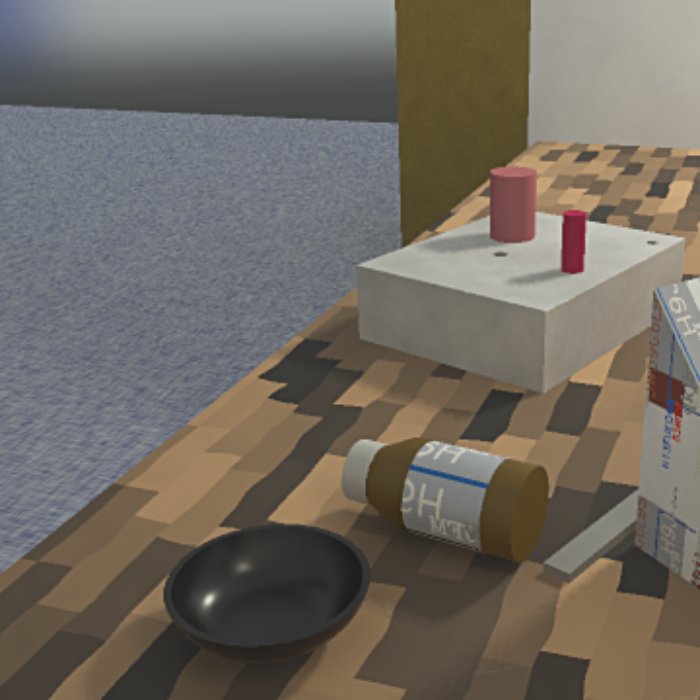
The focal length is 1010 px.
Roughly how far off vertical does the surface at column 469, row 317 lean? About 0 deg.
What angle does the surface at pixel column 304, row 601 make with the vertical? About 88 deg.
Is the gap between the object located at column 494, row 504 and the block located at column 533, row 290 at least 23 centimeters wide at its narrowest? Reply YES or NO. NO.
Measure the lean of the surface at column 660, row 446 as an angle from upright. About 0 deg.
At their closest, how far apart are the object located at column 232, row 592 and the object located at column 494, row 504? About 3 centimeters.
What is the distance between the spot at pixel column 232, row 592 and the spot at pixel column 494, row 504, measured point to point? About 12 centimeters.
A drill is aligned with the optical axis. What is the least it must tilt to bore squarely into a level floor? About 67 deg.
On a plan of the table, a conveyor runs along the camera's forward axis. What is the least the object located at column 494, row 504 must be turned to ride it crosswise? About 32 deg.
